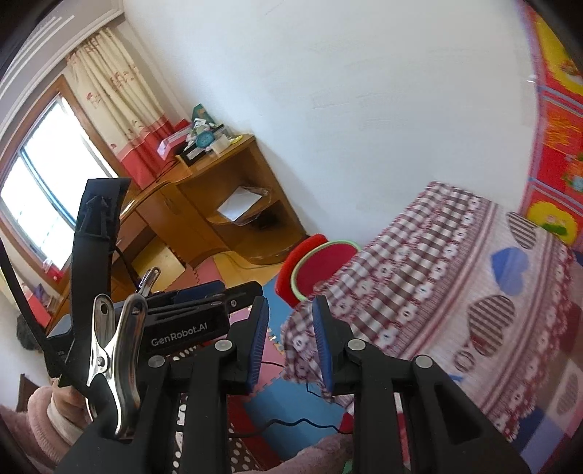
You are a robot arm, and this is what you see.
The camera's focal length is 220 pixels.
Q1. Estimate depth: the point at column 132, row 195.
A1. The estimated depth of the point at column 132, row 195 from the camera is 63.4 inches.

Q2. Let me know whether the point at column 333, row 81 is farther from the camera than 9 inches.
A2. yes

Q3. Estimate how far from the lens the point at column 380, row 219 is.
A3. The range from the camera to the point at column 380, row 219 is 25.4 inches.

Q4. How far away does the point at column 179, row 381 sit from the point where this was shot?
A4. The distance between the camera and the point at column 179, row 381 comes out to 2.5 inches.

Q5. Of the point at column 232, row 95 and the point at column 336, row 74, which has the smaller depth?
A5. Checking the point at column 232, row 95 against the point at column 336, row 74, the one with less depth is the point at column 336, row 74.

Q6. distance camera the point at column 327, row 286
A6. The distance from the camera to the point at column 327, row 286 is 13.3 inches.

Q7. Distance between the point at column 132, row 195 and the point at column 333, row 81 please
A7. distance from the point at column 132, row 195 to the point at column 333, row 81 is roughly 76.9 inches

